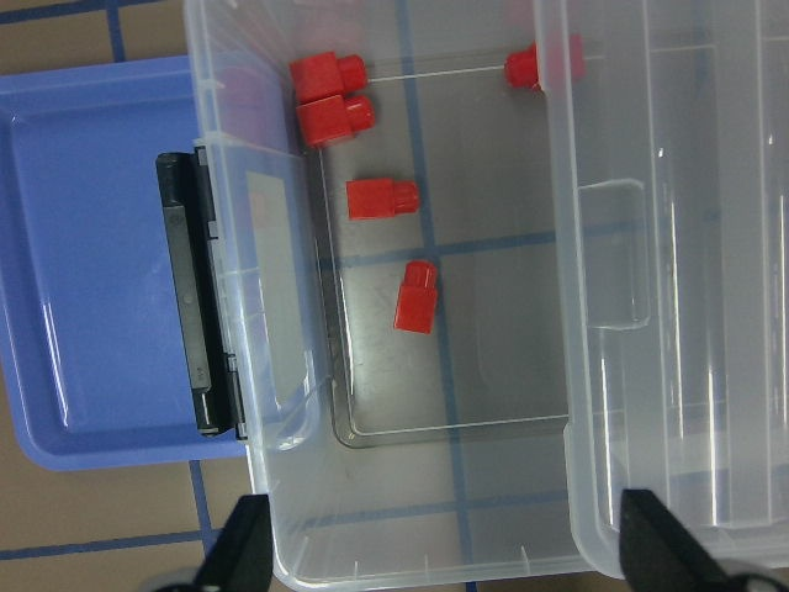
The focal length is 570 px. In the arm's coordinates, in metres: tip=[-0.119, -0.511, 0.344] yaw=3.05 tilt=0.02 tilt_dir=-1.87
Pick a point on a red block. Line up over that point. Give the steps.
Red block: at (417, 299)
Spot straight below the gripper: (414, 333)
Error right in the picture ≈ 0.003 m
Error up in the picture ≈ 0.028 m
Picture right, in the arm's axes = (cos(yaw), sin(yaw)) = (cos(3.05), sin(3.05)) = (-0.996, 0.091)
Picture up, in the arm's axes = (-sin(yaw), cos(yaw)) = (-0.091, -0.996)
Move = error right × picture right + error up × picture up = 0.003 × (-0.996, 0.091) + 0.028 × (-0.091, -0.996) = (-0.006, -0.028) m
Goal = tip + move = (-0.119, -0.511) + (-0.006, -0.028) = (-0.125, -0.539) m
Length of the move = √((-0.006)² + (-0.028)²) = 0.029 m
Already lined up (within 0.02 m)? 0.029 ≥ 0.02, so no
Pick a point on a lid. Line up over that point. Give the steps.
Lid: at (91, 344)
Spot straight below the gripper: (414, 333)
Error right in the picture ≈ -0.284 m
Error up in the picture ≈ -0.008 m
Picture right, in the arm's axes = (cos(yaw), sin(yaw)) = (cos(3.05), sin(3.05)) = (-0.996, 0.091)
Picture up, in the arm's axes = (-sin(yaw), cos(yaw)) = (-0.091, -0.996)
Move = error right × picture right + error up × picture up = -0.284 × (-0.996, 0.091) + (-0.008) × (-0.091, -0.996) = (0.284, -0.018) m
Goal = tip + move = (-0.119, -0.511) + (0.284, -0.018) = (0.165, -0.529) m
Length of the move = √(0.284² + (-0.018)²) = 0.285 m
Already lined up (within 0.02 m)? 0.285 ≥ 0.02, so no
